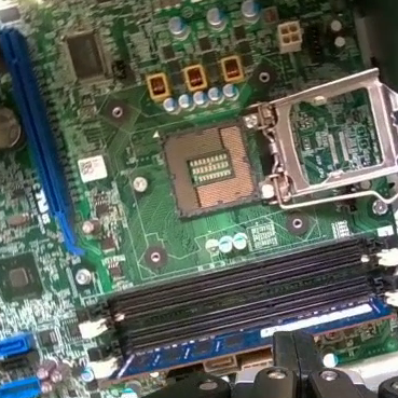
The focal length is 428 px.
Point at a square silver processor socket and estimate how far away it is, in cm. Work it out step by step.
Location: (209, 170)
Edges: (200, 129), (219, 209)
Size in the image = sqrt((219 - 200)^2 + (209 - 129)^2) = 82 px
Actual size ≈ 4.1 cm
Distance from the camera = focal length * actual size / size in the image = 428 * 4.1 / 82 = 21.4 cm
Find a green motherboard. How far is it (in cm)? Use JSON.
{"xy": [134, 213], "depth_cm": 21.8}
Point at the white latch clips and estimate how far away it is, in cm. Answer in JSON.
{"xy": [397, 299], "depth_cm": 20.7}
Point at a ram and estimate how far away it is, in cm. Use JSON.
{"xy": [220, 345], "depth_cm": 20.6}
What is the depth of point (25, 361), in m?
0.218
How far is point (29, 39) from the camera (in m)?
0.207
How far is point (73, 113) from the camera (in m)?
0.212
